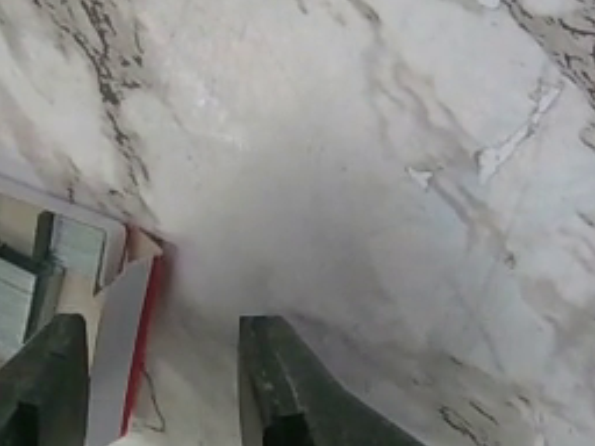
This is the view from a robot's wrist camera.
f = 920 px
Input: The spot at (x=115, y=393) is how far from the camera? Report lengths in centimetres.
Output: 16.0 centimetres
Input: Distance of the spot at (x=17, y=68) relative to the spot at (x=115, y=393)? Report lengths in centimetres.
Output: 5.9 centimetres
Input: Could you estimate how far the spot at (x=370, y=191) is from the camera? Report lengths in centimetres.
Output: 14.0 centimetres
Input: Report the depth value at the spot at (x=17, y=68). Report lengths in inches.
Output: 5.9 inches
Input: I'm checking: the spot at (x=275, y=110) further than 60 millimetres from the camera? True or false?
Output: True
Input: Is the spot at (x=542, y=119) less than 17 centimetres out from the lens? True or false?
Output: True
